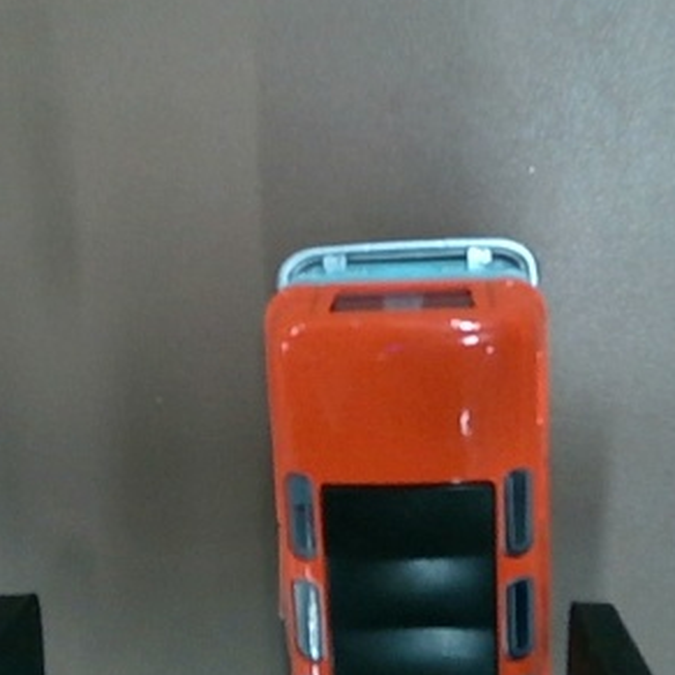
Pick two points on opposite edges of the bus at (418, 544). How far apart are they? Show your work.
True size ≈ 4.5 cm
Edge pixels: (281, 547), (549, 543)
Size in the image = sqrt((549 - 281)^2 + (547 - 543)^2) = 268 px
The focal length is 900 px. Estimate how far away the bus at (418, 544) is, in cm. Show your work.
Depth = focal length * true size / size in the image = 900 * 4.5 / 268 = 15.1 cm
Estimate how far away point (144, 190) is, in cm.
19.1
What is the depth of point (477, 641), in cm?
14.5
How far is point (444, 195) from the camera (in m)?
0.188
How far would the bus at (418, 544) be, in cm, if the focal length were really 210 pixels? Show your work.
Depth = focal length * true size / size in the image = 210 * 4.5 / 268 = 3.5 cm
